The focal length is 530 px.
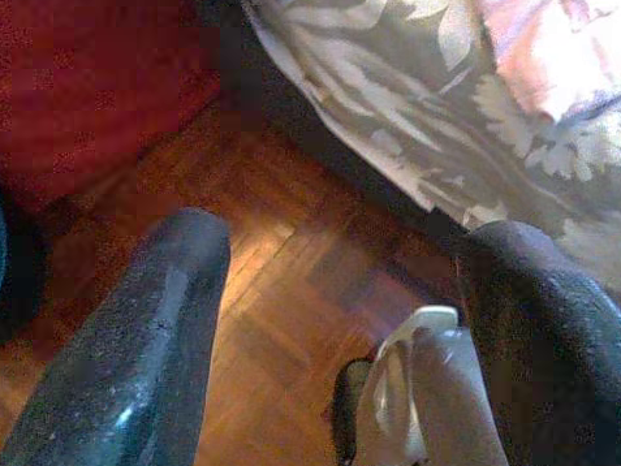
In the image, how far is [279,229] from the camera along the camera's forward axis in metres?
0.71

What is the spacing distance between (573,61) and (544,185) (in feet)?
0.36

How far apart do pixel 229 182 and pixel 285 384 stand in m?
0.28

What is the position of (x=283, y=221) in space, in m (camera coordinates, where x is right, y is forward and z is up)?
(-0.039, 0.709, 0.016)

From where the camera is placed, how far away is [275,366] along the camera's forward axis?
670 mm

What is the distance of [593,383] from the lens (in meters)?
0.06

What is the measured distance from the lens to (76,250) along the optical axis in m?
0.70

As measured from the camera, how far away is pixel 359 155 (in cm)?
53.9

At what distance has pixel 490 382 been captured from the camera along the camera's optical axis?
92 mm

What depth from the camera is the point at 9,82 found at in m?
0.50

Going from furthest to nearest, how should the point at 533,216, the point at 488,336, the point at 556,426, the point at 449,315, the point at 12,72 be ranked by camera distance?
the point at 12,72
the point at 533,216
the point at 449,315
the point at 488,336
the point at 556,426

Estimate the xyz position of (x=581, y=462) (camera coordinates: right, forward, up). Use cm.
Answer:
(3.3, 6.4, -2.8)

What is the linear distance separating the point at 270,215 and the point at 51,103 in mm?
298

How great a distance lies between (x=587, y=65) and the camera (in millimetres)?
291

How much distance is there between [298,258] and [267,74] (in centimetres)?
25.7

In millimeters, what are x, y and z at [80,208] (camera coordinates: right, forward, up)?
(-317, 708, 34)

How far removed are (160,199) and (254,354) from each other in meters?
0.24

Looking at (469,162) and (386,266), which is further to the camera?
(386,266)

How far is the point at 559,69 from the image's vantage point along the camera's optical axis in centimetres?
29.4

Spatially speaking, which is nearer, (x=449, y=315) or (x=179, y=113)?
(x=449, y=315)

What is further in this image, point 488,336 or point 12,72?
point 12,72

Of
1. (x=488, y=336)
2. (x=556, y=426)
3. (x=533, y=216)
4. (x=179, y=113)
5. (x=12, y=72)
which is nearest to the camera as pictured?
(x=556, y=426)

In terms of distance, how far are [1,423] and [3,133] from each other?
36.6cm
